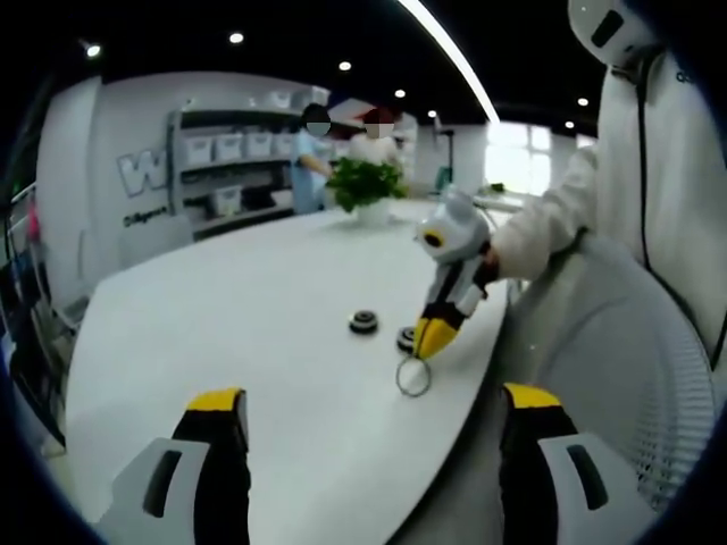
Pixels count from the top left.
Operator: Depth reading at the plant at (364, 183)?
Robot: 90 centimetres
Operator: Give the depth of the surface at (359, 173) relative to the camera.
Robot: 90 centimetres
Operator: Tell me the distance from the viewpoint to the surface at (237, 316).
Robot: 38 centimetres
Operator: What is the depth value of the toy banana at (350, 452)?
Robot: This photo doesn't show any toy banana.
